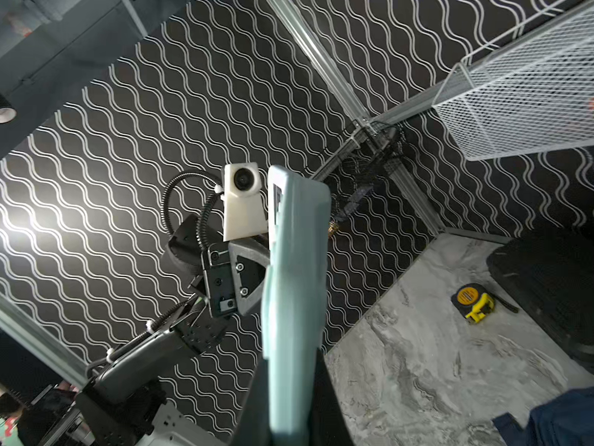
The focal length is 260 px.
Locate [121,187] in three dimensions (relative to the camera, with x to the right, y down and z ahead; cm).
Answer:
(-47.3, -8.8, 67.4)

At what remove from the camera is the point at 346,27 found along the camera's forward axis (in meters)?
0.643

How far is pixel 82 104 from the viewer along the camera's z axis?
641 mm

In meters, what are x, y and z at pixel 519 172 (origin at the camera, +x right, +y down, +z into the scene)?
(0.467, -0.098, 0.546)

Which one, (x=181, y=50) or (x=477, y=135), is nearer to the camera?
(x=477, y=135)

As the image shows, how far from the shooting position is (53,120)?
629 mm

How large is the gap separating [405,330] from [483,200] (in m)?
0.371

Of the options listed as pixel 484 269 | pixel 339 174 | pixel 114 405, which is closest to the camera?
pixel 114 405

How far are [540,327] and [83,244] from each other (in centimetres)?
102.9

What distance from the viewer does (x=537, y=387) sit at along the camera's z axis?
1.348 feet

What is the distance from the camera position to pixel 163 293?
72.2 cm

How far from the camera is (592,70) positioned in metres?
0.263

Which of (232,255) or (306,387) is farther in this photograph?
(232,255)

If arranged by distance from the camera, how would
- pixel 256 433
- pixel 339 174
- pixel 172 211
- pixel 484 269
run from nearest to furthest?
1. pixel 256 433
2. pixel 484 269
3. pixel 172 211
4. pixel 339 174

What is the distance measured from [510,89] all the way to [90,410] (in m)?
0.698

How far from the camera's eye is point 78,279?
0.668 meters

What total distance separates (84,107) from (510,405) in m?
1.071

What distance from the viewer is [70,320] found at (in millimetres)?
672

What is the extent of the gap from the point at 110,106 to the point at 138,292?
1.548ft

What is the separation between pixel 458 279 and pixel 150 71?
0.962 m

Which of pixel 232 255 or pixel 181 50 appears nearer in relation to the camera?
pixel 232 255

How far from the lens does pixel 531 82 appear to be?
304mm

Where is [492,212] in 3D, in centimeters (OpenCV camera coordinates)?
(50.2, -2.5, 66.8)
